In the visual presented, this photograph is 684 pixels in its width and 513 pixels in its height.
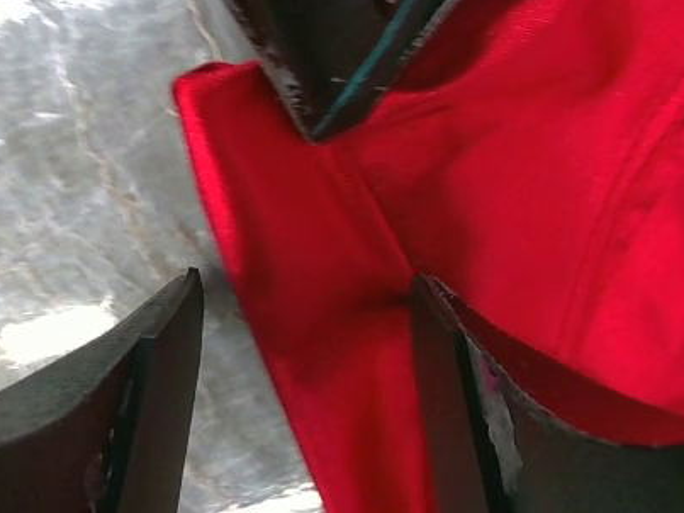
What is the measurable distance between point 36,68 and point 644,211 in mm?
146

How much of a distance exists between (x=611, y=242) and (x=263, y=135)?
0.291 feet

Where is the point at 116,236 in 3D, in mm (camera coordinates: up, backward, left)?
(5, -150, 52)

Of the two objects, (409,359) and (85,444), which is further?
(409,359)

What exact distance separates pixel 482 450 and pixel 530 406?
0.67 inches

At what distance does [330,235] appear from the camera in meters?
0.15

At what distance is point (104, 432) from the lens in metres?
0.08

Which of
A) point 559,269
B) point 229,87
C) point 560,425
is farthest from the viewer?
point 559,269

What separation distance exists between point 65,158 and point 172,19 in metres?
0.04

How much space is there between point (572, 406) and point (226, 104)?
0.09m

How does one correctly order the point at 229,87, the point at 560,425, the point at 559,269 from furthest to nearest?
the point at 559,269 > the point at 229,87 > the point at 560,425

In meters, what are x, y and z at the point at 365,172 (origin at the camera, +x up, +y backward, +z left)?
(0.019, -0.151, -0.005)

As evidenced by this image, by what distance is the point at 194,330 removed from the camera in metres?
0.14

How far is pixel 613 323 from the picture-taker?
0.17 m

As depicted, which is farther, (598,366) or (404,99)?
(598,366)

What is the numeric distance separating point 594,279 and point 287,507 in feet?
0.31

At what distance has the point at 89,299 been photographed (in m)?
0.15

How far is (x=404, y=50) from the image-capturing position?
0.403 feet

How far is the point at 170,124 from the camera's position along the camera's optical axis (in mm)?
146

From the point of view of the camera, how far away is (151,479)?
10.6 cm

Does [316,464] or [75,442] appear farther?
[316,464]

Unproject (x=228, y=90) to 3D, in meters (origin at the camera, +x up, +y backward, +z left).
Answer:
(0.036, -0.140, 0.024)

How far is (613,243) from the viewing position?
0.542 feet
